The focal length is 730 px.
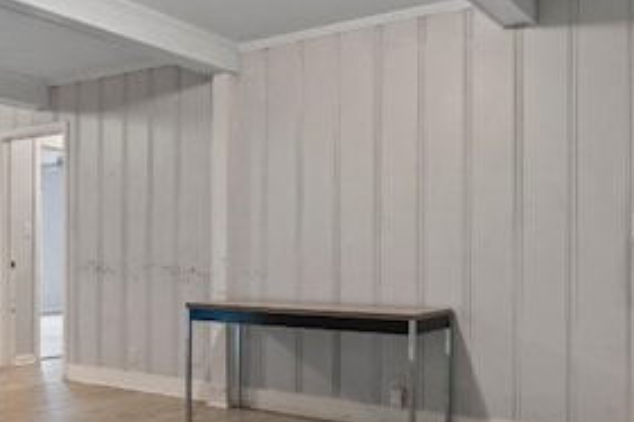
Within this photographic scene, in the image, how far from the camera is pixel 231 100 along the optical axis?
495 cm

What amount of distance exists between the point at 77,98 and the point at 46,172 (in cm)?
620

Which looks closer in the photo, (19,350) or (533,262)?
(533,262)

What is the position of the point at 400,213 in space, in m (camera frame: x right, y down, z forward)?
(0.48, 0.02, 4.21)

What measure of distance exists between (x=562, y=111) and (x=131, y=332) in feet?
11.2

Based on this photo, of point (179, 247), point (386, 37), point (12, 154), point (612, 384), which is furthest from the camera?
point (12, 154)

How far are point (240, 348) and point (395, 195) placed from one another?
1.50m

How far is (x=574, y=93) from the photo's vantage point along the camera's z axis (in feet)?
12.1

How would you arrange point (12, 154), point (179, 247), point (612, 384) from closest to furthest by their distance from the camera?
1. point (612, 384)
2. point (179, 247)
3. point (12, 154)

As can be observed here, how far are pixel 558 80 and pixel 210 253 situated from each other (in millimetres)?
2505

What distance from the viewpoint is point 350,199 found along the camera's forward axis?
14.4ft

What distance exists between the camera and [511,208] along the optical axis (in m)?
3.84

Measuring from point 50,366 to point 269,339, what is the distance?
276 cm

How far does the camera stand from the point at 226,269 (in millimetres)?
4864

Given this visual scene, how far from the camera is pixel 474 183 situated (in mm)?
3948

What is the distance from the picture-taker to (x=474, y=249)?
3939mm

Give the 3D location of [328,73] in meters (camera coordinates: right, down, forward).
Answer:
(0.07, -0.84, 4.56)

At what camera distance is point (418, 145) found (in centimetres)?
416

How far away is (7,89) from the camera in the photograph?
19.0ft

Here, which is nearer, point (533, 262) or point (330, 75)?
point (533, 262)

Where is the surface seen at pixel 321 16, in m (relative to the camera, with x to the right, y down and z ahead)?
(0.03, -1.13, 4.35)

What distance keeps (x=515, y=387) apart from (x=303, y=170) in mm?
1824
